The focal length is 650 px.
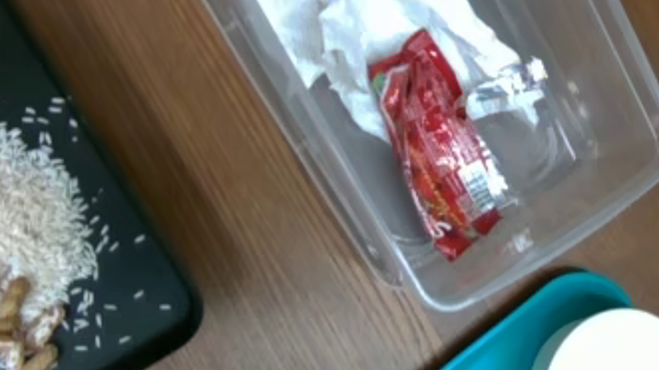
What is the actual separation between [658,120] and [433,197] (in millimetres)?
142

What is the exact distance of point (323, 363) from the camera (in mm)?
417

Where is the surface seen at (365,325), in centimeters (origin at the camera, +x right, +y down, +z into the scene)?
(2.4, 9.3, 42.3)

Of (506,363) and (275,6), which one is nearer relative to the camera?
(275,6)

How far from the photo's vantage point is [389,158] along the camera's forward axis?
16.81 inches

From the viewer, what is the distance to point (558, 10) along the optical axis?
1.330ft

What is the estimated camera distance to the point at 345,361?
41.9cm

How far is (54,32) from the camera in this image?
0.412 m

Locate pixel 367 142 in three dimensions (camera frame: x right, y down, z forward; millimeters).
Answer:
(26, -27, 426)

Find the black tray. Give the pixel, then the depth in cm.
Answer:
(126,301), 40.1 cm

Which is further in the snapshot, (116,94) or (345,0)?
(116,94)

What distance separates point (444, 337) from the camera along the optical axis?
0.430 meters

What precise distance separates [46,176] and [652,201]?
0.410 metres

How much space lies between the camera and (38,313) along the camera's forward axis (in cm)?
38.9

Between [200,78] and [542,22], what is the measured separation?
0.228m

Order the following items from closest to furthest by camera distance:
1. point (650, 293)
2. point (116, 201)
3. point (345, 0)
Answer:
1. point (345, 0)
2. point (116, 201)
3. point (650, 293)

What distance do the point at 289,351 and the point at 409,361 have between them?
8.0cm

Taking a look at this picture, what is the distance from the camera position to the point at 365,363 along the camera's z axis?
421mm

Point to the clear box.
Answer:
(634,172)

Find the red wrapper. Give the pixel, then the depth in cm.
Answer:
[440,152], 40.1 cm
